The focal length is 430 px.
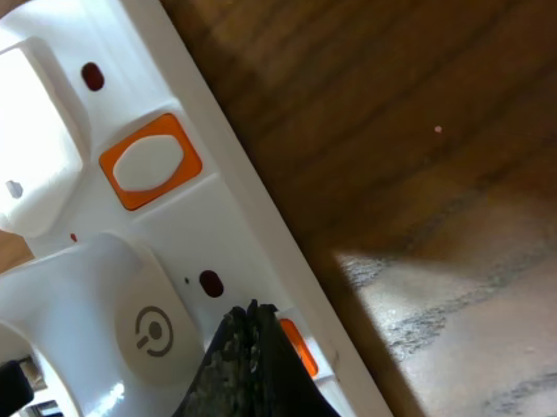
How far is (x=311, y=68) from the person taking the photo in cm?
9.8

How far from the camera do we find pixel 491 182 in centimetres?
9.3

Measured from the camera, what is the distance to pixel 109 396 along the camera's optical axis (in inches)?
2.86

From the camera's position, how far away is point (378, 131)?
0.098 m

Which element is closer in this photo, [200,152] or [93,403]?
[93,403]

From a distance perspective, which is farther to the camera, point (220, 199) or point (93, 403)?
point (220, 199)

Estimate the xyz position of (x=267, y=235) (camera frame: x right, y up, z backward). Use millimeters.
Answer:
(-3, -6, -101)

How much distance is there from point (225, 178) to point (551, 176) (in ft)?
0.215

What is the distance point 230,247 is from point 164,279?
0.64 inches

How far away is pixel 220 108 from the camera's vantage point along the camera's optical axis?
0.346ft

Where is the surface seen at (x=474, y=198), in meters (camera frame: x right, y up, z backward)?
(0.041, 0.002, -0.095)

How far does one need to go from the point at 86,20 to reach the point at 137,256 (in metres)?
0.054

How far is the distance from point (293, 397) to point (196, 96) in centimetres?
6.8

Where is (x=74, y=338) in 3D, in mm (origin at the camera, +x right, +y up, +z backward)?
(-36, -23, -71)

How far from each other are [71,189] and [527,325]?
109mm

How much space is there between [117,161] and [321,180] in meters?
0.049

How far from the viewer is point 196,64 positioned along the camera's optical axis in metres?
0.108

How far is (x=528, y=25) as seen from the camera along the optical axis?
0.272ft

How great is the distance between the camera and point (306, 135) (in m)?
0.104

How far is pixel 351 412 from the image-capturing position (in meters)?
0.104
